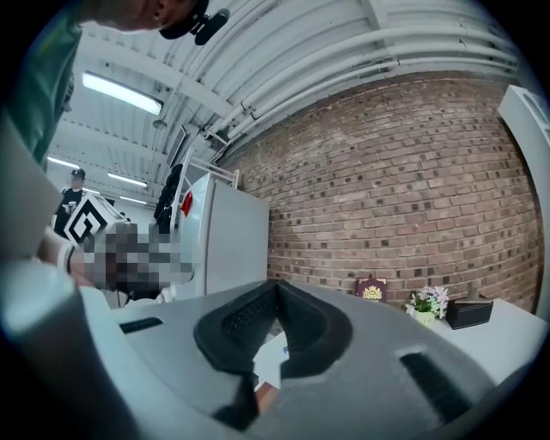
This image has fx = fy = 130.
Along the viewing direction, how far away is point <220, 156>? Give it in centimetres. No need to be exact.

Its depth is about 210 centimetres.

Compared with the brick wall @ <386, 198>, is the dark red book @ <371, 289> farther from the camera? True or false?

False

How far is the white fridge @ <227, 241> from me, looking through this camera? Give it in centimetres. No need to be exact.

72 centimetres from the camera.

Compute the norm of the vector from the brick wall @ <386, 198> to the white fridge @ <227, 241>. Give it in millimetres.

Around 965 millimetres, point to point.

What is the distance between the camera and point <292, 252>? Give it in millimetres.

That's 942 millimetres.

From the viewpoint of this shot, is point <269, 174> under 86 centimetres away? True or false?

False

